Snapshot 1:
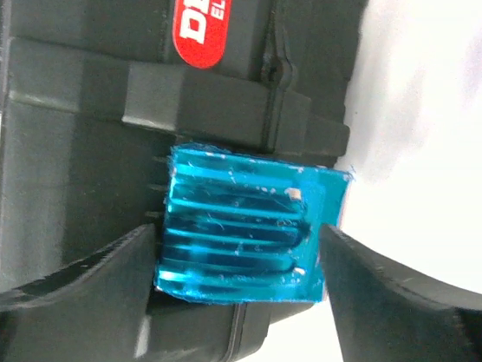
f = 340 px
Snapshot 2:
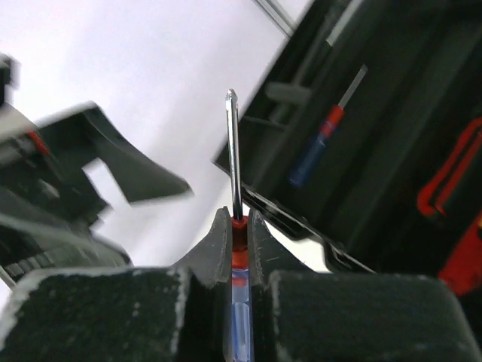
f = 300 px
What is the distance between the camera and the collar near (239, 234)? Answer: Around 4.2 in.
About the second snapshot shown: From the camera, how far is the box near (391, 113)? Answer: Estimated at 13.0 in.
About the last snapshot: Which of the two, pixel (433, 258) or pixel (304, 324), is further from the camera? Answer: Pixel (433, 258) lies farther out.
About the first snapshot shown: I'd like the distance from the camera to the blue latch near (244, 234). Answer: Maybe 5.8 in.
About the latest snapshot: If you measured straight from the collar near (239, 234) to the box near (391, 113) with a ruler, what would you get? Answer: roughly 11.6 in
